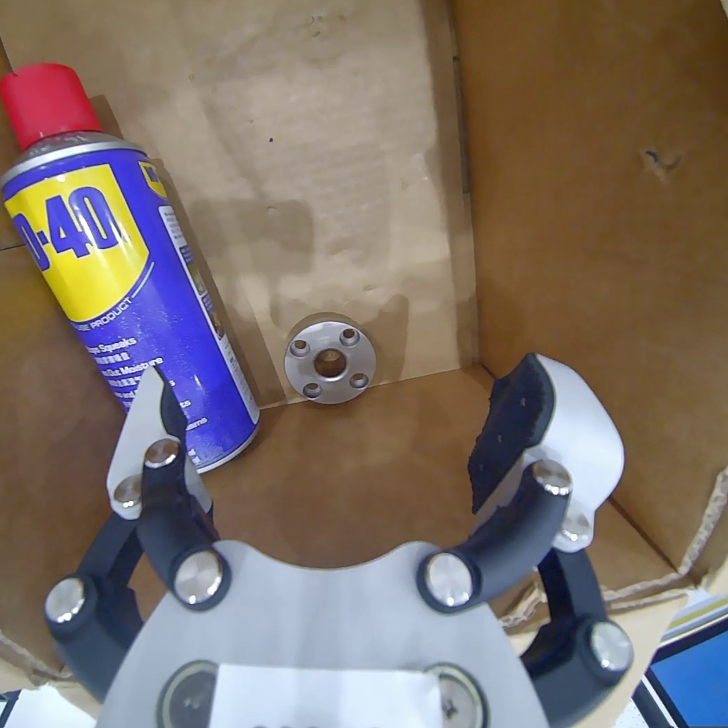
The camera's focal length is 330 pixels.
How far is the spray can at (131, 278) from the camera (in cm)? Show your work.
Physical size ≈ 19.4 cm
Edges: (13, 71), (233, 458)
Size in the image = √((233 − 13)² + (458 − 71)²) = 445 px
Distance from the camera = focal length × physical size ÷ size in the image = 330 × 19.4 ÷ 445 = 14.4 cm
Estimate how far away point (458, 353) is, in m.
0.221
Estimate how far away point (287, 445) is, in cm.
19.6
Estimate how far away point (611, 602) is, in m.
0.095
